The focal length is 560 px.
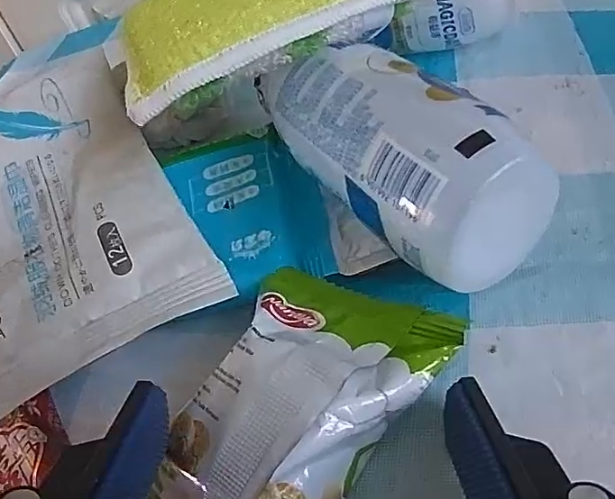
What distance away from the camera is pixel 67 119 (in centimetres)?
18.7

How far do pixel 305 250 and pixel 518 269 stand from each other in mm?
60

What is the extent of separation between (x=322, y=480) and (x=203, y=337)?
0.065m

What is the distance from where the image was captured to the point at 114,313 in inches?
5.62

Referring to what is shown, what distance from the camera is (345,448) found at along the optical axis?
11.0 centimetres

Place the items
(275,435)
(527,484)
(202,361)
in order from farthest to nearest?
(202,361) → (275,435) → (527,484)

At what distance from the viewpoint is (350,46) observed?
0.466 ft

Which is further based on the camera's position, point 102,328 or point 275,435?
point 102,328

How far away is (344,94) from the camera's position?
13.0 centimetres

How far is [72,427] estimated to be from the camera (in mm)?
148

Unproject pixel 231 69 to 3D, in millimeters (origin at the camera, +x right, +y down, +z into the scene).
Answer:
(-19, -45, 134)

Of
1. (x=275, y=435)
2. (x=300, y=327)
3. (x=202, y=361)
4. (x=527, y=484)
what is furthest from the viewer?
(x=202, y=361)

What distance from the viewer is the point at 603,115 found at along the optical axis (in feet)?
0.565

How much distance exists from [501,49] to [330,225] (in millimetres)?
121

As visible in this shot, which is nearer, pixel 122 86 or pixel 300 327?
pixel 300 327

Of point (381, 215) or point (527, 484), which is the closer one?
point (527, 484)

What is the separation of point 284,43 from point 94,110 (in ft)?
0.292

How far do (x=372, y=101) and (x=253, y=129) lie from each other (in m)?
0.080

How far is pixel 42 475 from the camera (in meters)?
0.117

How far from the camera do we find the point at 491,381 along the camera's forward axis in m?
0.126

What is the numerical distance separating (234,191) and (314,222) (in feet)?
0.098

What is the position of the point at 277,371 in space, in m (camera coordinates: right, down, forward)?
(-0.006, 0.025, 0.113)

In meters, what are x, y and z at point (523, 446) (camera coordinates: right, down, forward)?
(0.035, 0.032, 0.082)
